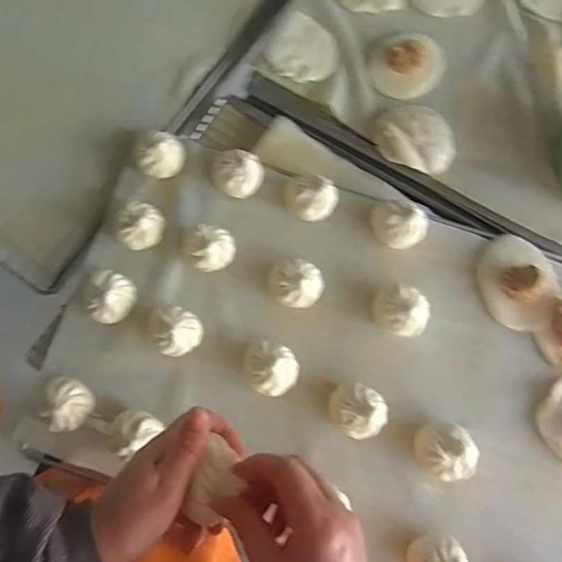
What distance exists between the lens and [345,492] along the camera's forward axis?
0.586 m

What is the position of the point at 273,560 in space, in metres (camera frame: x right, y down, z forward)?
(-0.007, 0.171, 0.343)

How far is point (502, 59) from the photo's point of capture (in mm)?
730

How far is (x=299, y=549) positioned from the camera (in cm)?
33.7

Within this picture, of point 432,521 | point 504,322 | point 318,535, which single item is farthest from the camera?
point 504,322

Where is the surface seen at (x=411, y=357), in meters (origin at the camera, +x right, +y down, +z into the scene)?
(0.137, 0.081, 0.615)

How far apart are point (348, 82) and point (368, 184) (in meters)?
0.143

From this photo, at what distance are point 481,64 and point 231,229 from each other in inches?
15.79

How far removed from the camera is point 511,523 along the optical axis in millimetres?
611

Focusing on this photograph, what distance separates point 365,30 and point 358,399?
468 mm

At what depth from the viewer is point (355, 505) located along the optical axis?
0.585 m

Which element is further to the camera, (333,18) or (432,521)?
(333,18)

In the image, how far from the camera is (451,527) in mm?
589

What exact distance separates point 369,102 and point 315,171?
119 millimetres

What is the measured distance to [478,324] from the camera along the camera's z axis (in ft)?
2.119

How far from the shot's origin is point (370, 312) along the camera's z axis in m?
0.617

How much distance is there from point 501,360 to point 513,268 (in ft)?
0.338

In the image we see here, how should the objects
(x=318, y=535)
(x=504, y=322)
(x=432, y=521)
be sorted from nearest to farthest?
(x=318, y=535) < (x=432, y=521) < (x=504, y=322)

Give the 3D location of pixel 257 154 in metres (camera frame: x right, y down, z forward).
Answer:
(-0.031, -0.154, 0.639)

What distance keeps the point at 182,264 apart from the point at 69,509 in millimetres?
308

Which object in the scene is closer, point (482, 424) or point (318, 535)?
point (318, 535)

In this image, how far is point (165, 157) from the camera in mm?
589

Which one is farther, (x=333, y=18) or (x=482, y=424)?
(x=333, y=18)
